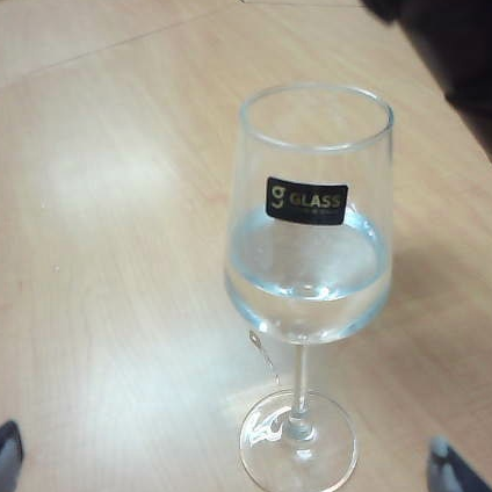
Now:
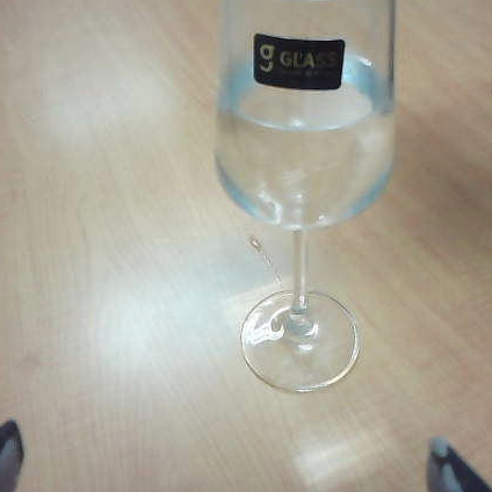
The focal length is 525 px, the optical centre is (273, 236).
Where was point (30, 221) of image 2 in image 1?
[35, 311]
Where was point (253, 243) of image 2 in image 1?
[253, 338]
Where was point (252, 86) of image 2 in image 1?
[264, 218]
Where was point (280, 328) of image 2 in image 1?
[278, 430]
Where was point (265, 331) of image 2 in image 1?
[263, 433]
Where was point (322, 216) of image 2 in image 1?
[323, 334]
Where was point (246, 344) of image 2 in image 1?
[244, 446]
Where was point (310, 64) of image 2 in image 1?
[316, 204]
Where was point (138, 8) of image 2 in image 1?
[149, 105]
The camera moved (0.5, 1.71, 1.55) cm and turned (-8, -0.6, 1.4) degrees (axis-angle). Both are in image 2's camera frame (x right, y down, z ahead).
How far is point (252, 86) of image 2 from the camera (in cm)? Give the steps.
Same point in image 1: (264, 218)
Lens distortion: small
Without the rotation = (264, 218) rotated by (8, 0.6, -1.4) degrees = (268, 144)
Parallax in y = 144 − 86 = 58 px
Pixels from centre = 144 − 236 = -92 px
Depth = (focal length × move down − pixels from centre × move ahead) / parallax = (525 × 1.71 − (-92) × 1.55) / 58 = (897.75 − (-142.6)) / 58 = 1040.35 / 58 = 17.9 cm
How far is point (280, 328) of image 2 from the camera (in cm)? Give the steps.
Same point in image 1: (278, 430)
Lens distortion: small
Without the rotation = (278, 430) rotated by (8, 0.6, -1.4) degrees = (287, 350)
Parallax in y = 350 − 328 = 22 px
Pixels from centre = 350 − 236 = 114 px
Depth = (focal length × move down − pixels from centre × move ahead) / parallax = (525 × 1.71 − 114 × 1.55) / 22 = (897.75 − 176.7) / 22 = 721.05 / 22 = 32.8 cm
